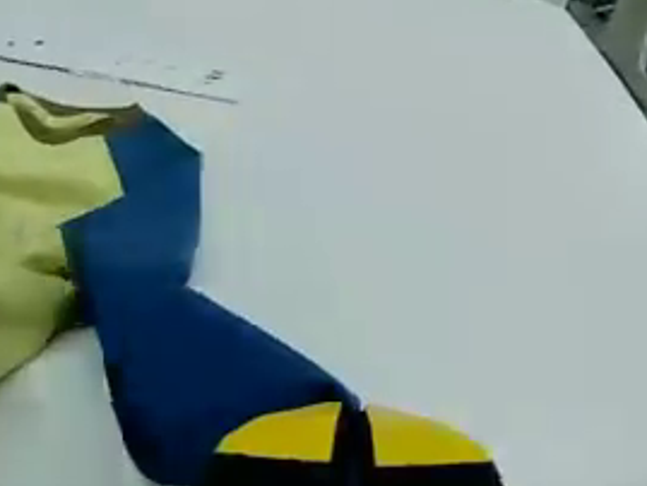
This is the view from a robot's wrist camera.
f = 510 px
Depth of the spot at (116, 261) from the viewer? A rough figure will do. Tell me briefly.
Close to 23 centimetres.
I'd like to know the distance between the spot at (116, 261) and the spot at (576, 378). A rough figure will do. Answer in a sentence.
It's about 25 centimetres.
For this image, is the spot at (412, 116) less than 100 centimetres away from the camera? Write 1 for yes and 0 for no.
1
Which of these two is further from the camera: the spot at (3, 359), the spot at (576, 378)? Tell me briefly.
The spot at (576, 378), by depth.
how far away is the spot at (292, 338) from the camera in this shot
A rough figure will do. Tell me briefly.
Roughly 25 centimetres from the viewpoint.
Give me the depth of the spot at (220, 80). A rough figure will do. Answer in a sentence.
It's about 42 centimetres away.
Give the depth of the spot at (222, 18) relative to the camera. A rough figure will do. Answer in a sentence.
It's about 52 centimetres away.
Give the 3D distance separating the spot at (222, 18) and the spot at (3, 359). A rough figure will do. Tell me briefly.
Looks like 45 centimetres.
